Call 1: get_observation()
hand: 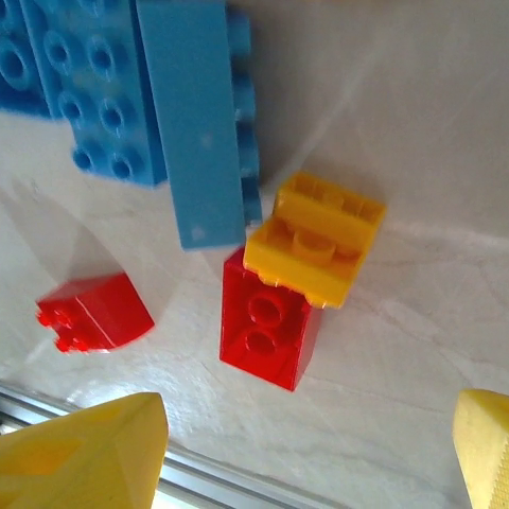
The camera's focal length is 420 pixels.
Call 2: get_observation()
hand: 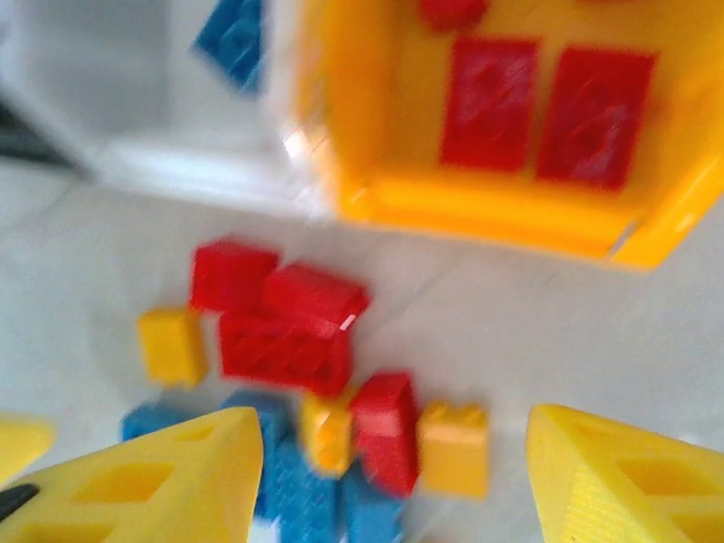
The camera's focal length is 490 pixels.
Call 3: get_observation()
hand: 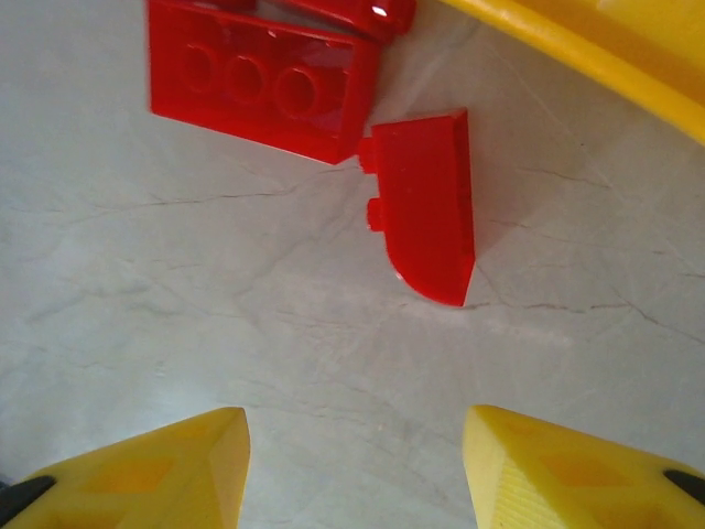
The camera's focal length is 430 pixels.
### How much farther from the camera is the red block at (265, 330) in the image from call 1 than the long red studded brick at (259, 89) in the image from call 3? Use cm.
2.5 cm

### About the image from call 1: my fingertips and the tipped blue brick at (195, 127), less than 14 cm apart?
yes

